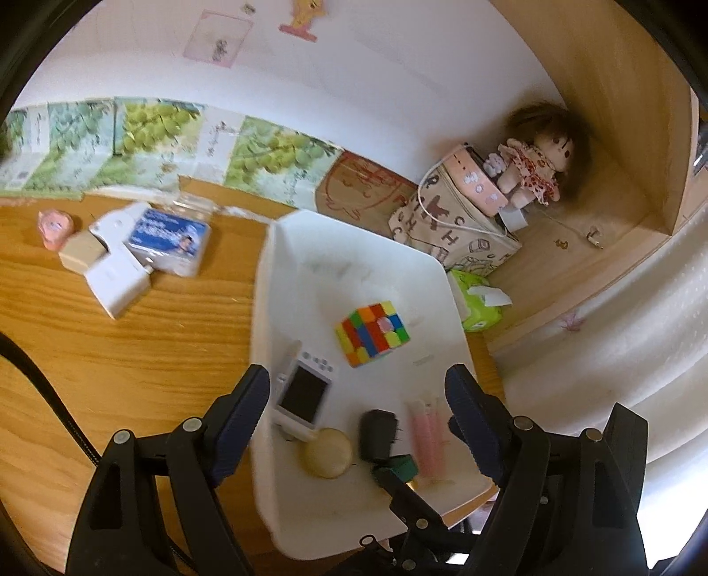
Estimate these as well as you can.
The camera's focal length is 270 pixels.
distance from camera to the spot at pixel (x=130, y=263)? 19.3 centimeters.
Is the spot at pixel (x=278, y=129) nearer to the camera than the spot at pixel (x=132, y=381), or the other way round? The spot at pixel (x=132, y=381).
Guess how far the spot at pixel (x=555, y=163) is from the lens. 31.6 centimeters.
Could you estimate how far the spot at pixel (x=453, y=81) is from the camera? 28.6 centimeters.
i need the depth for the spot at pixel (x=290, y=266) 33.2 centimeters.
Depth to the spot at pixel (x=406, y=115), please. 33.7 centimeters.
